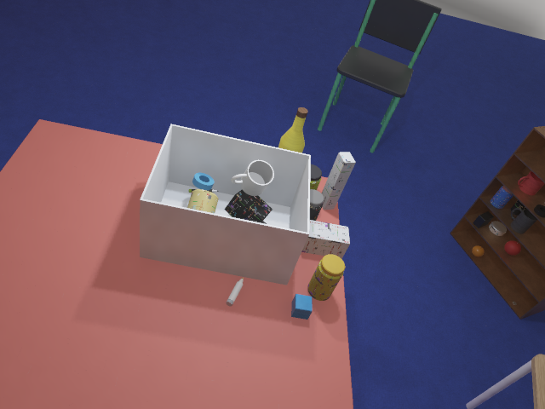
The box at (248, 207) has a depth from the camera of 1.20 metres.
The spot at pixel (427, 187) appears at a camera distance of 2.78 metres.
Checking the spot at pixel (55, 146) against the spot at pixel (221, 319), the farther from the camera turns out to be the spot at pixel (55, 146).
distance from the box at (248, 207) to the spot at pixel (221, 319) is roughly 0.31 metres
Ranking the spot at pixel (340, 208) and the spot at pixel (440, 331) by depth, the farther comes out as the spot at pixel (340, 208).
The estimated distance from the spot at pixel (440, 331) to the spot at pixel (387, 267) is 0.39 metres.
